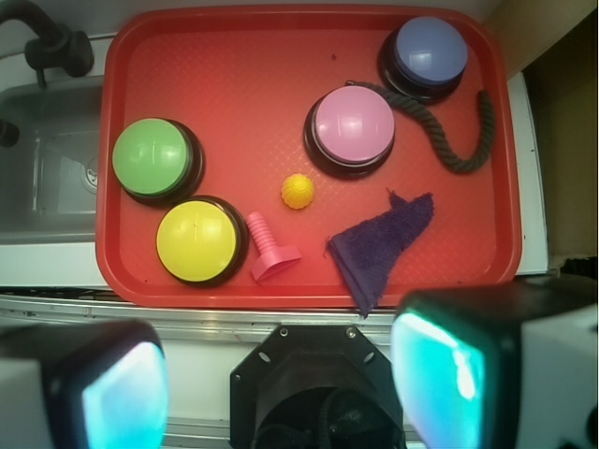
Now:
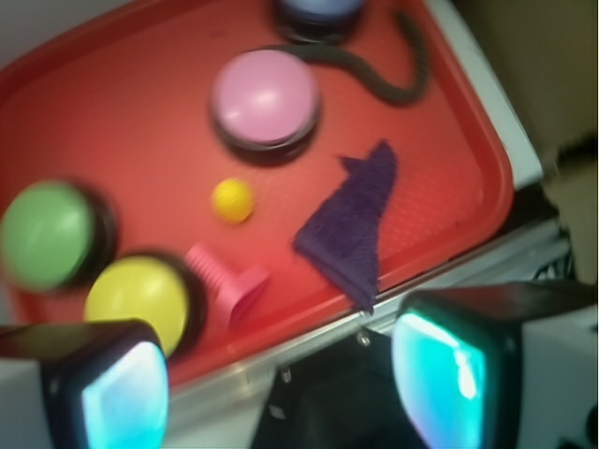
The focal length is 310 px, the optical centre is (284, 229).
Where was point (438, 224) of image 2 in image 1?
[444, 274]
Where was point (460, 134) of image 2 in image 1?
[491, 212]
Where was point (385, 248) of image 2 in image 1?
[395, 276]
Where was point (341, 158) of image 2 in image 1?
[391, 194]
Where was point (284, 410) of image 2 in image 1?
[270, 357]
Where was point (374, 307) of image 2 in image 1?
[369, 315]
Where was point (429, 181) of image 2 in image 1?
[451, 239]
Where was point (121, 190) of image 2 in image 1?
[215, 148]
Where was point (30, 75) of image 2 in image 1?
[177, 27]
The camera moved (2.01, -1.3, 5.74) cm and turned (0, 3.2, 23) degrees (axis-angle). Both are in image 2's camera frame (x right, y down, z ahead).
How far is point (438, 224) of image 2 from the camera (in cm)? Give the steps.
Same point in image 1: (444, 274)
Lens distortion: small
With the camera's turn undone = (444, 274) rotated by (0, -3.2, -23) degrees = (428, 212)
Shift in y = 212 - 224 = -12 px
Pixels from centre = 212 - 229 = -17 px
Depth = (focal length * move down - pixels from centre * move ahead) / shift = (310 * (-1.3) - (-17) * 5.74) / (-12) = (-403 - (-97.58)) / (-12) = -305.42 / (-12) = 25.5 cm
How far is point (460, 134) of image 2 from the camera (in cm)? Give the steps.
Same point in image 1: (491, 212)
Lens distortion: too large to triangulate
Depth by eye ~ 26.0 cm
